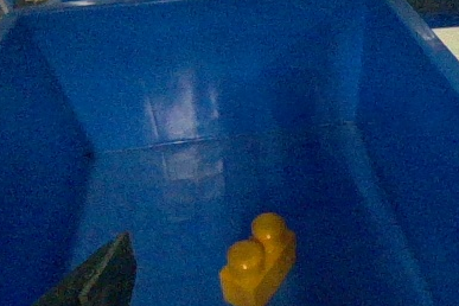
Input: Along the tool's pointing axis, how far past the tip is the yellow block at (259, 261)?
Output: 18.3 cm
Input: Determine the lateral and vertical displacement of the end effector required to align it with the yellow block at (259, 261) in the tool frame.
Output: 2.7 cm left, then 17.5 cm down
